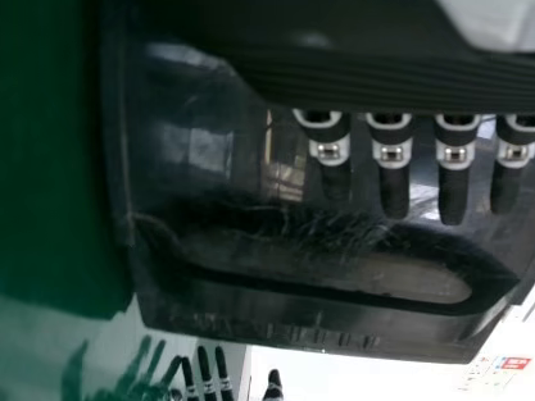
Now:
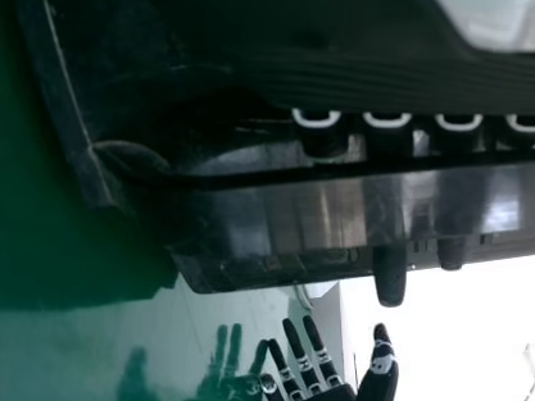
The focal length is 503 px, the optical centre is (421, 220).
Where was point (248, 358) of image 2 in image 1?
[163, 368]
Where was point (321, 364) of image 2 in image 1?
[222, 390]
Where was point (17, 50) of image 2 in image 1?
[66, 151]
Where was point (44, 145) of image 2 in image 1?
[70, 216]
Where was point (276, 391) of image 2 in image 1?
out of view
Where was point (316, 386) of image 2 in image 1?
out of view
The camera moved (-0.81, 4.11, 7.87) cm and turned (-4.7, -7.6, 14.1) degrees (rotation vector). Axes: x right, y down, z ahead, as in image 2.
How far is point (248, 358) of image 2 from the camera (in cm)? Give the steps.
In image 1: (163, 368)
Lens distortion: too large to triangulate
Depth ~ 37.1 cm
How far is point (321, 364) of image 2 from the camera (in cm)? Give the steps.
In image 1: (222, 390)
Lens distortion: too large to triangulate
Depth ~ 40.1 cm
